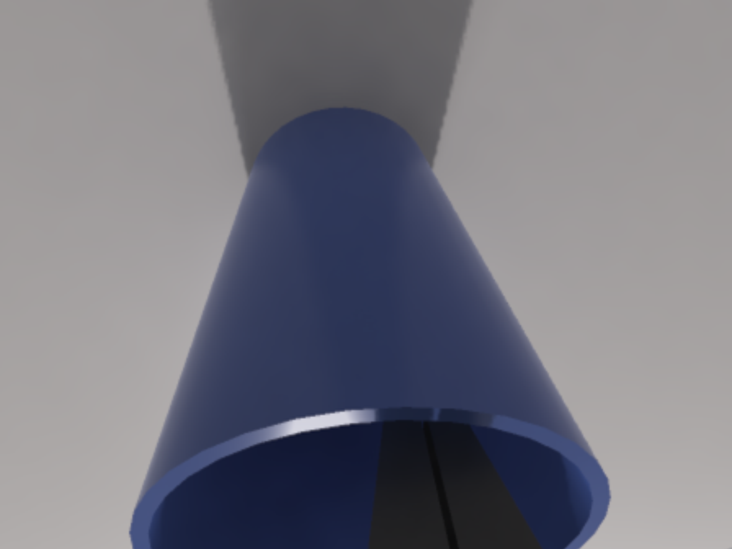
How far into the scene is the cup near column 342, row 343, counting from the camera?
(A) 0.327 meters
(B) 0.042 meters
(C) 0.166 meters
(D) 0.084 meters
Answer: (D)
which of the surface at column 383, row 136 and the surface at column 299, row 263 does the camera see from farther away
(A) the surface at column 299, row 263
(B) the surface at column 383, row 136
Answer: (B)
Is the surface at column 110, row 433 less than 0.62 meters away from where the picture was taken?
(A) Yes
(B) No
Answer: (A)
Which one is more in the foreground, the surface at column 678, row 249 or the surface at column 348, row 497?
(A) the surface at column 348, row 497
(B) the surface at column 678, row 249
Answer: (A)
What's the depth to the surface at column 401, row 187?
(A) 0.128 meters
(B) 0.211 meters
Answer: (A)
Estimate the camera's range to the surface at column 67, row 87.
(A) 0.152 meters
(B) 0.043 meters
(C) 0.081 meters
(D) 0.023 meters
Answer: (A)
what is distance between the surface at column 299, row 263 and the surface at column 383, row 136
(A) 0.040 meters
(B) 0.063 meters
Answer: (B)
